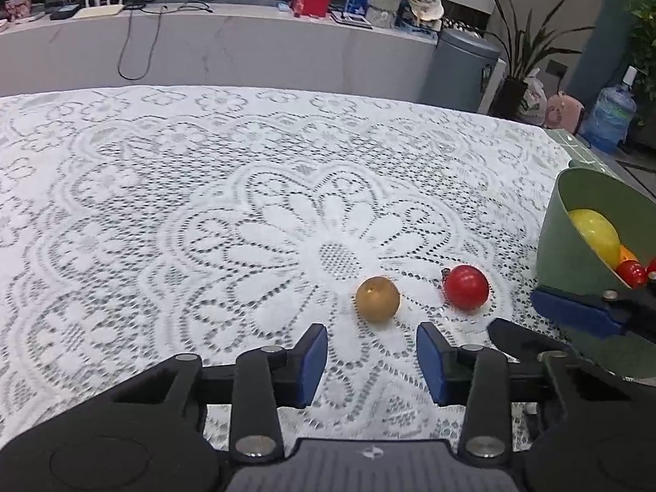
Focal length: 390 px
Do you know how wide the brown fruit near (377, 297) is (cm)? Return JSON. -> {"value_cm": 2.6}
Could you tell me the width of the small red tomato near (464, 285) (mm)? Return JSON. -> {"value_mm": 31}
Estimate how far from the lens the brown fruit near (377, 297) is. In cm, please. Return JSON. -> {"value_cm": 22.4}
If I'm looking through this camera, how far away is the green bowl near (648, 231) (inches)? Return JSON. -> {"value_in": 12.5}
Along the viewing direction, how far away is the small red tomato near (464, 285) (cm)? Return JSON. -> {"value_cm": 25.0}
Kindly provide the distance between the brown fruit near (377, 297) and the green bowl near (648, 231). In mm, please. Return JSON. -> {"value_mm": 289}
